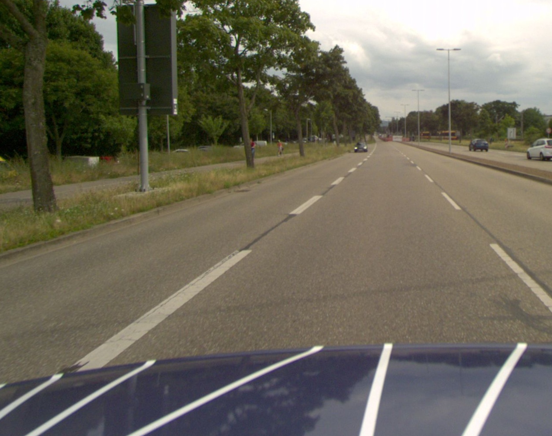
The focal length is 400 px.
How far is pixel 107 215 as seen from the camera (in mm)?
9635

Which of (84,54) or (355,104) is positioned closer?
(84,54)

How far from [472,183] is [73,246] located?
10.3 meters

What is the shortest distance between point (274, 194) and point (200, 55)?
9288 mm

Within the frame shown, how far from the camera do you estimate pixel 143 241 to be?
8381 millimetres

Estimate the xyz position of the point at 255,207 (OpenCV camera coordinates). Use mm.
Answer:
(-428, -323, 11370)

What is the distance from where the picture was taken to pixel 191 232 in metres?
8.79

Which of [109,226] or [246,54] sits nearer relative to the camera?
[109,226]

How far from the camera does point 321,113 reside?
41.1 meters

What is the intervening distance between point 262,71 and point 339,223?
15.4 metres

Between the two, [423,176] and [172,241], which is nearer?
[172,241]

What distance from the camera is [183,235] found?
854 cm

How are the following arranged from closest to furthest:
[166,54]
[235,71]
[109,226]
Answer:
[109,226], [166,54], [235,71]

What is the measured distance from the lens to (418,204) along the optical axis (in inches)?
348

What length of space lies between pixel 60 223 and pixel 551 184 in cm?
1218

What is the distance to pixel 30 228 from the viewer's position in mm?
8826

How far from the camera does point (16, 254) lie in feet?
24.7

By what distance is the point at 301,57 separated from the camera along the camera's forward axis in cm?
2206

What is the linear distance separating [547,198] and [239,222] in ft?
23.9

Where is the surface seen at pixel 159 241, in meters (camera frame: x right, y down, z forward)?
(-1.94, 0.35, 8.27)

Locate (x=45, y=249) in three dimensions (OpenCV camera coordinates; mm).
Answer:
(-3483, 386, 7863)

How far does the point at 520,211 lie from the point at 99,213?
8770 millimetres

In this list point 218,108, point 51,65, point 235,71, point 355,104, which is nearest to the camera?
point 235,71
